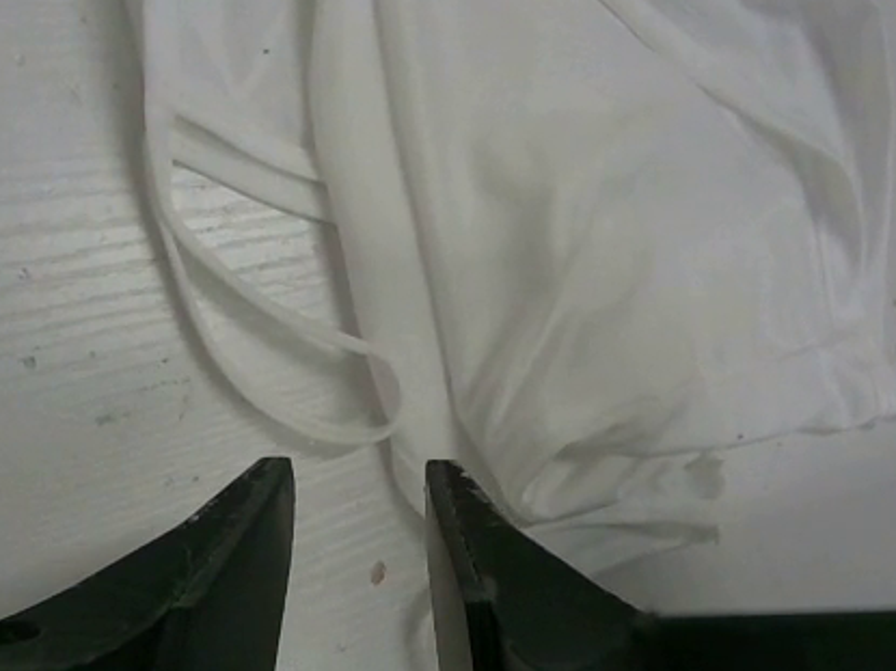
How far past the fingertips, in the pointing direction, is the white fabric @ column 586, row 108, in meters? 0.152
How far should you strafe to line up with the white fabric @ column 586, row 108, in meters? Count right as positive. +0.069
